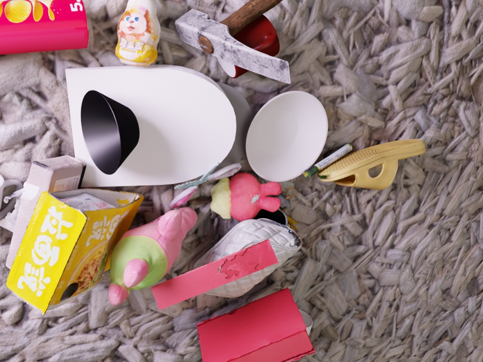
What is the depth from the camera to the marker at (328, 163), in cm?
91.7
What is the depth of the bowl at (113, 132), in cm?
68.2
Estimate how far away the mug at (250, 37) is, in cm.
72.8
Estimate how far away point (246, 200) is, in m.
0.83
